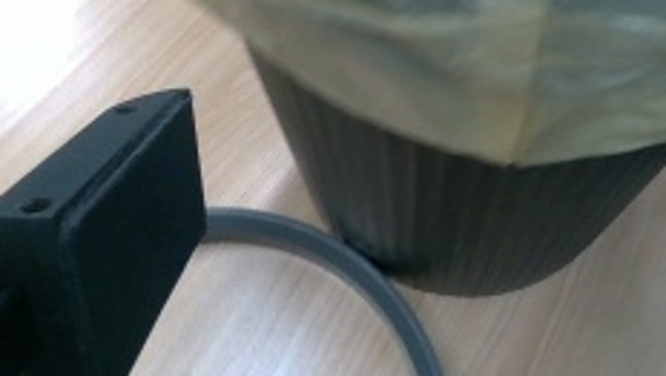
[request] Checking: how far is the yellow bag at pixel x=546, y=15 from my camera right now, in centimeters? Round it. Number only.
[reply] 11
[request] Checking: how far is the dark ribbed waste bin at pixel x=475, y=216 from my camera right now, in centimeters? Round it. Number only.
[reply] 23
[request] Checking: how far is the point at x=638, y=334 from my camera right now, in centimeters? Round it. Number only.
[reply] 32
